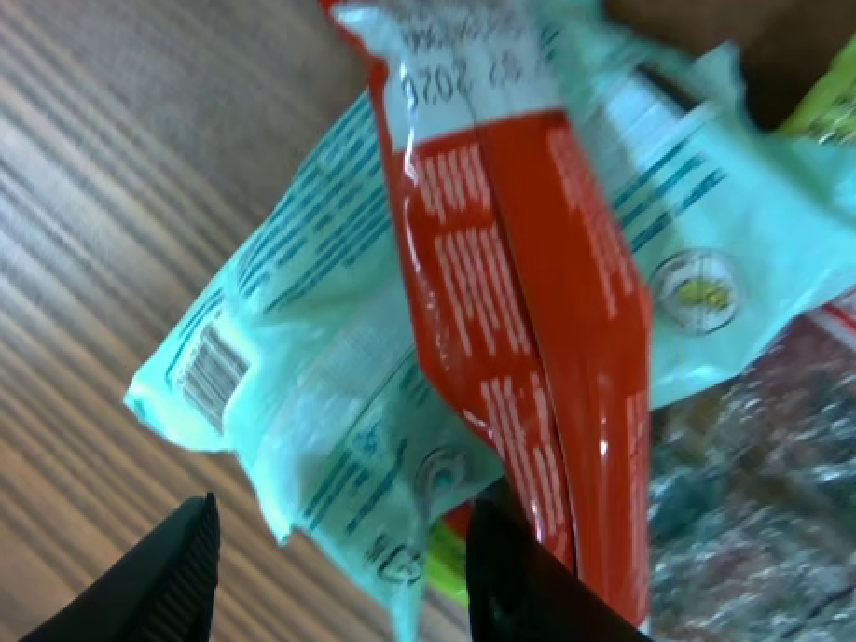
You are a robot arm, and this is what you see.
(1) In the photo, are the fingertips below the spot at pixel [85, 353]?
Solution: Yes.
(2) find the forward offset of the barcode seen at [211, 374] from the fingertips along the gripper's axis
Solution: The approach-axis offset between the TCP and the barcode seen at [211, 374] is 25 millimetres.
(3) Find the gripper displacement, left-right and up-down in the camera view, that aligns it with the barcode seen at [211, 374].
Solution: The alignment correction needed for the barcode seen at [211, 374] in the gripper's frame is 24 millimetres to the left and 12 millimetres up.
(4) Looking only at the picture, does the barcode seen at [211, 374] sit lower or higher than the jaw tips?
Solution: In the picture, the barcode seen at [211, 374] appears higher than the jaw tips.
